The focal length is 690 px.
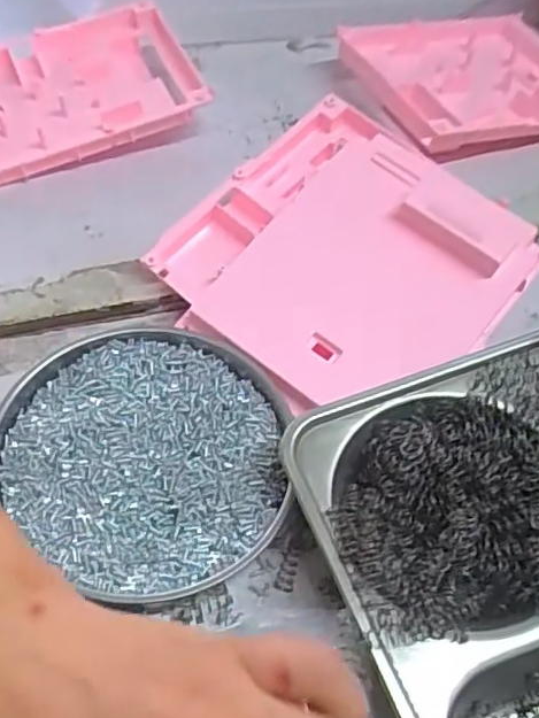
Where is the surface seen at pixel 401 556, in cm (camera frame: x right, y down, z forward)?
(5.1, 7.7, 26.4)

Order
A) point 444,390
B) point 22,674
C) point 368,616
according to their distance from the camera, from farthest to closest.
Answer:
point 444,390 > point 368,616 > point 22,674

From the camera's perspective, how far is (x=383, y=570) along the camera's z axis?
258mm

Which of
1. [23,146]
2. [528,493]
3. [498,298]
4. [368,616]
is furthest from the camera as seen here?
[23,146]

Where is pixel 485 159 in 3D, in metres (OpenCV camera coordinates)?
(0.137, -0.126, 0.469)

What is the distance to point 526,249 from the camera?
370 millimetres

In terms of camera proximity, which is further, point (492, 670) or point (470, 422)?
point (470, 422)

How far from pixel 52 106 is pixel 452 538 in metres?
0.360

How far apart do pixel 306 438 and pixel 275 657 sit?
116 mm

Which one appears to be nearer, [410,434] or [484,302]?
[410,434]

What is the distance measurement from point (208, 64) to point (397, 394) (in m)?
0.324

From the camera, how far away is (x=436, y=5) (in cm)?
54.5

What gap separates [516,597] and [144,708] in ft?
0.512

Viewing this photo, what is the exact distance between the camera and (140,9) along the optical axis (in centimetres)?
47.9

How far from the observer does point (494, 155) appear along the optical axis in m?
0.471

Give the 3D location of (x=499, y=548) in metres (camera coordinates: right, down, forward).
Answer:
(0.088, 0.073, 0.265)

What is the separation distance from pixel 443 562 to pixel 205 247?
21.2 cm

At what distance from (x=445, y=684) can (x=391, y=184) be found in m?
0.247

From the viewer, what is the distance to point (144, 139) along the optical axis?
0.435m

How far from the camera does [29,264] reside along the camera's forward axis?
14.99 inches

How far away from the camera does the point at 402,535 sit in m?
0.270

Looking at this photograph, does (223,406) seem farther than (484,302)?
No

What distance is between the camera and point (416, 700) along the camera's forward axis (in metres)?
0.235
